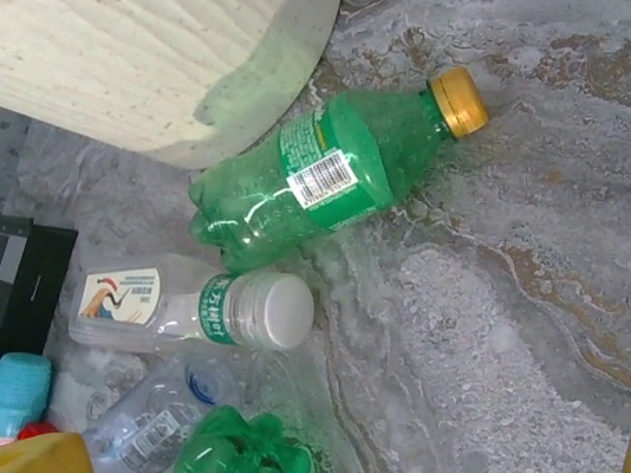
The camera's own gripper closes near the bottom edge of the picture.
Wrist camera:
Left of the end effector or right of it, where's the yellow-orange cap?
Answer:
right
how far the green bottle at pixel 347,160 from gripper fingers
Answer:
171 millimeters
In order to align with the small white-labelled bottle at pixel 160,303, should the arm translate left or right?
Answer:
left
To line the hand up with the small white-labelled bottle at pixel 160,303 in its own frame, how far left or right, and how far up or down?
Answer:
left: 106 millimeters, down: 79 millimeters
